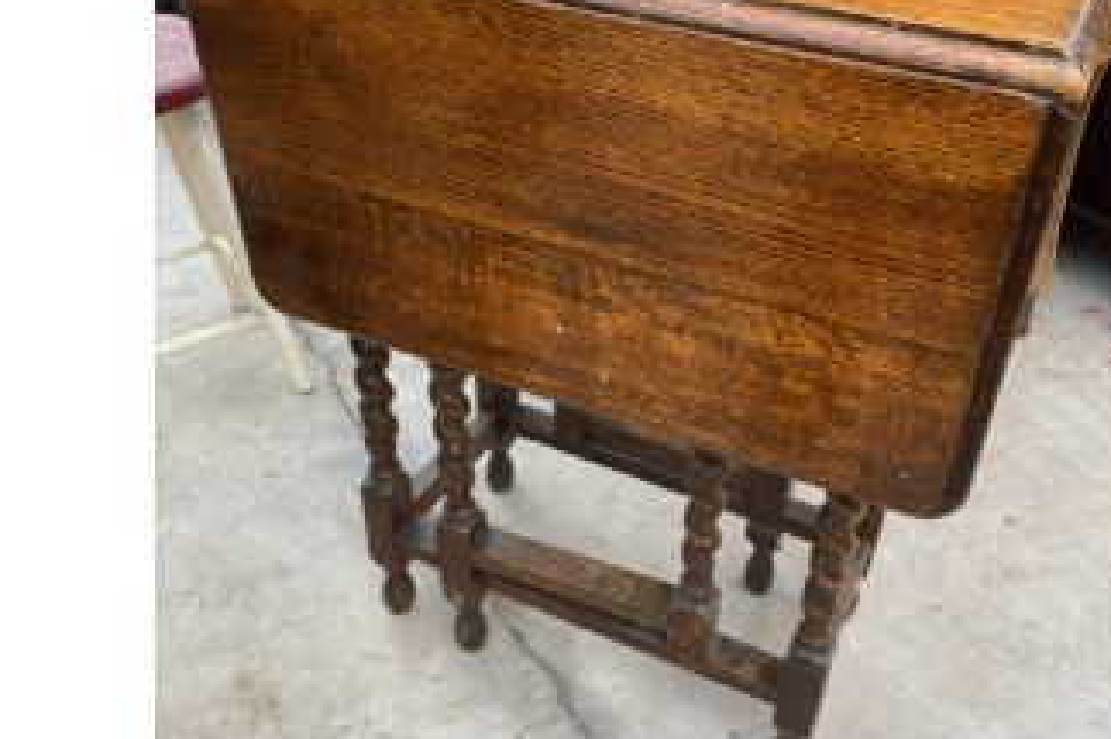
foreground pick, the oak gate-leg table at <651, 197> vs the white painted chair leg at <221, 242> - the oak gate-leg table
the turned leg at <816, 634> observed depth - 1025 millimeters
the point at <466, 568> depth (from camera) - 1146 millimeters
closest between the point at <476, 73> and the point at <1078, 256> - the point at <476, 73>
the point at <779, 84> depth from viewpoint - 718 millimeters
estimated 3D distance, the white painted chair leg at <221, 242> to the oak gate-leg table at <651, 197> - 851 millimeters
